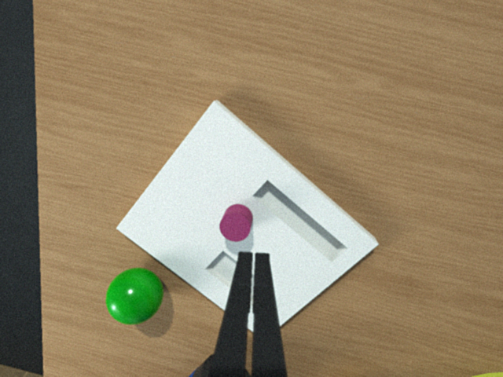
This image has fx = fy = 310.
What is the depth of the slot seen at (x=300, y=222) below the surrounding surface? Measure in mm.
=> 9
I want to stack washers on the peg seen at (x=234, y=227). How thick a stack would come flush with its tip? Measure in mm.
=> 15
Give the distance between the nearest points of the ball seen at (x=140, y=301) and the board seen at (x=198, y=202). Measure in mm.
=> 11
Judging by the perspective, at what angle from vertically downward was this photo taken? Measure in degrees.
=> 20
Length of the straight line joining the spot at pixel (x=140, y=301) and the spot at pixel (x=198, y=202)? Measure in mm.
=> 78
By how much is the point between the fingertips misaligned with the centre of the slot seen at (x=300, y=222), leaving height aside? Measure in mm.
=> 26
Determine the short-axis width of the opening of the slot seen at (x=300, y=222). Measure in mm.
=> 15
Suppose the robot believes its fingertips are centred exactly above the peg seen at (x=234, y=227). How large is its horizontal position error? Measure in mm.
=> 18
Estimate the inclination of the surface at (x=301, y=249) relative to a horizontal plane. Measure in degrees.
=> 0
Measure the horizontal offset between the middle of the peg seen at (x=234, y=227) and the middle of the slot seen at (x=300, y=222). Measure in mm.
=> 42
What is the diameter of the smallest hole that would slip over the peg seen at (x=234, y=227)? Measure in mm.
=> 20
